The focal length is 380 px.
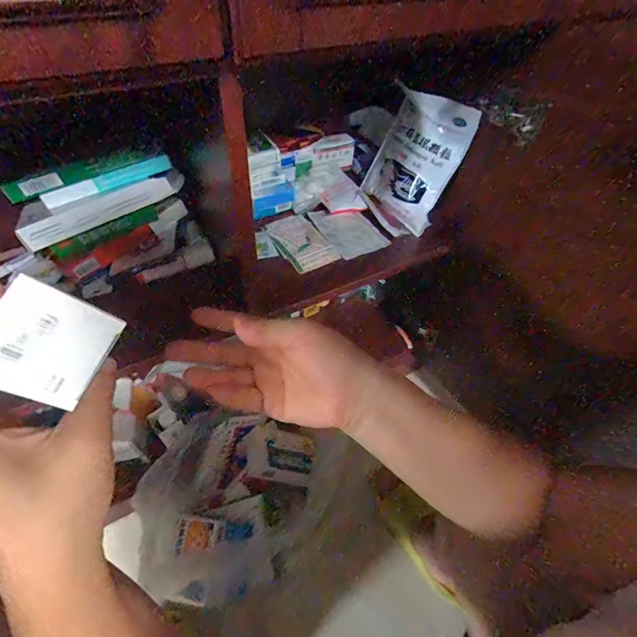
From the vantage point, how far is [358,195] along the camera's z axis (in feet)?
2.372

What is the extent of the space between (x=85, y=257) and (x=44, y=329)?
42.6 centimetres

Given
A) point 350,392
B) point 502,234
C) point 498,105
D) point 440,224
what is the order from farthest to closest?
point 440,224
point 502,234
point 498,105
point 350,392

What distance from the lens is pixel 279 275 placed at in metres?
0.612

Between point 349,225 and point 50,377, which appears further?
point 349,225

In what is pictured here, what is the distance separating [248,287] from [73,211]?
0.263 meters

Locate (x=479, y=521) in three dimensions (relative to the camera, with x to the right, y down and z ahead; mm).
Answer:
(126, 158, 293)

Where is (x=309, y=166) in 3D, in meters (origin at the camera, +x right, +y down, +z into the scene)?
(-0.018, -0.306, 0.755)

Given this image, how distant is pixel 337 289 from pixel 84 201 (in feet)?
1.295

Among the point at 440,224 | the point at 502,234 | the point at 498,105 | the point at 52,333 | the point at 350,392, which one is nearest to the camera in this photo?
the point at 52,333

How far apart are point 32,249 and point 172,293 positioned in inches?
7.24

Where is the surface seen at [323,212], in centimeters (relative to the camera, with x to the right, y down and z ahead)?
(0.9, -19.9, 70.3)

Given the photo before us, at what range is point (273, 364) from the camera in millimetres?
286

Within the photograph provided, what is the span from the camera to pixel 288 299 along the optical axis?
2.033 ft

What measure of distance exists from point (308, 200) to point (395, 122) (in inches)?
8.16

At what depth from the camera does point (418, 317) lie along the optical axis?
0.630m

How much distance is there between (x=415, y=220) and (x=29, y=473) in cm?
67.5

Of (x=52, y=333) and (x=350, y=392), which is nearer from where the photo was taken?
(x=52, y=333)

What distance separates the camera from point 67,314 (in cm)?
18.2

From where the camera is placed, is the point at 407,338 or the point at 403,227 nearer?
the point at 407,338

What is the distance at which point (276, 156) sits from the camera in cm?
64.5

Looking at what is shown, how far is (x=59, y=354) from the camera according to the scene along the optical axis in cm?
18.2

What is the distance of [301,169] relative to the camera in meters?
0.748
